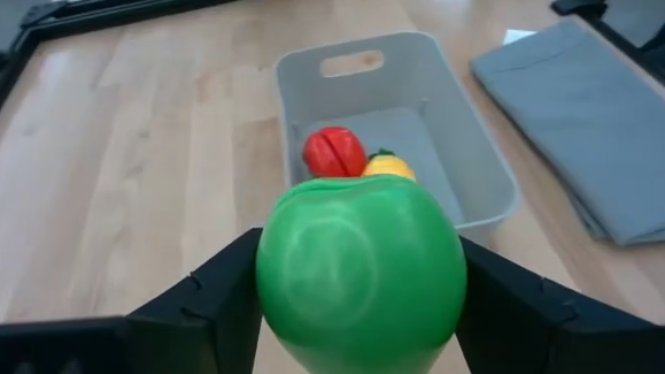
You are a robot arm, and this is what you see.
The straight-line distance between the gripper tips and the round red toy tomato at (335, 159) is 18.8 cm.
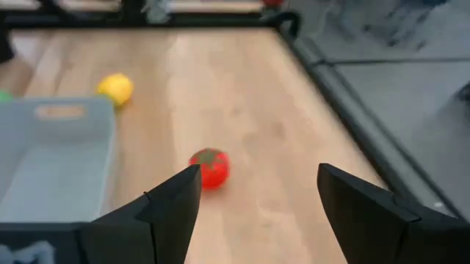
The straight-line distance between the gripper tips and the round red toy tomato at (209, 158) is 19.0 cm.
